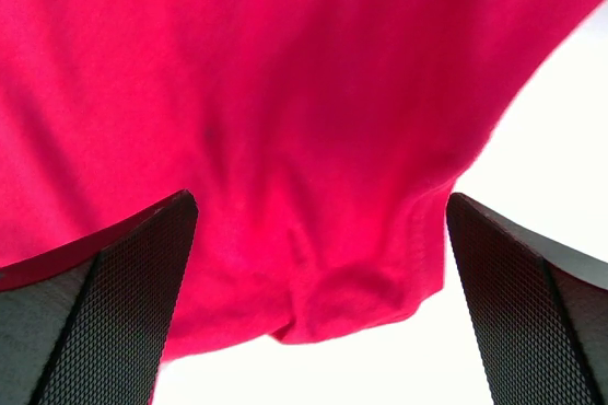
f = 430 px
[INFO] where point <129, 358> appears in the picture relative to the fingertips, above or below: below
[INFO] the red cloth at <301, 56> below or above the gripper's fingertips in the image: above
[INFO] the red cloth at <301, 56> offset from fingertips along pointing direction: 4.8 cm
